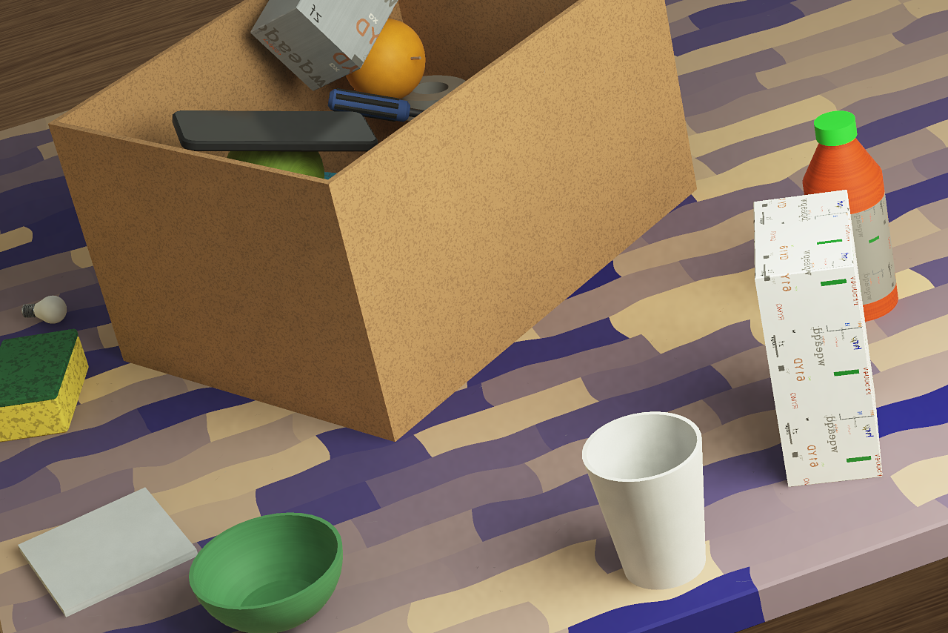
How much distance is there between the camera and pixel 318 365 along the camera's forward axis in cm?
183.1

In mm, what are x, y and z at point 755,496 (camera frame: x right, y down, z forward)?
(192, 123, 1671)

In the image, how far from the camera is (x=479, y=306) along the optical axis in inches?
73.44

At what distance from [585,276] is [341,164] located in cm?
29.9

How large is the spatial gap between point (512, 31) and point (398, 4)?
0.424 feet

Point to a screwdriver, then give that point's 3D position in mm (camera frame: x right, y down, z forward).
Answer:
[371, 105], at (-84, -174, 2012)

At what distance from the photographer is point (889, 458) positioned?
1.678m

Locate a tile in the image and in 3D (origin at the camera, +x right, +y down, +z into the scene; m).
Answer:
(107, 551), at (-0.264, 0.169, 1.759)

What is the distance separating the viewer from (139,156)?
6.032 ft

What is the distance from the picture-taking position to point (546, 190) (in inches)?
74.87

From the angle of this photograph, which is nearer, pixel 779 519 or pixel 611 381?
pixel 779 519

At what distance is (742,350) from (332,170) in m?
0.479

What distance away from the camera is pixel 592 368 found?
6.075ft

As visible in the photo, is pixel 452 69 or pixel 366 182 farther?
pixel 452 69

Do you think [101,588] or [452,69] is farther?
[452,69]

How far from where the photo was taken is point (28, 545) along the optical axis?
1.786 meters

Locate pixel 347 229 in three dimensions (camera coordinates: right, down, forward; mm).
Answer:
(-90, -62, 1733)

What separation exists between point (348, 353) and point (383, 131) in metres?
0.435

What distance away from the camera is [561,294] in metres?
1.943
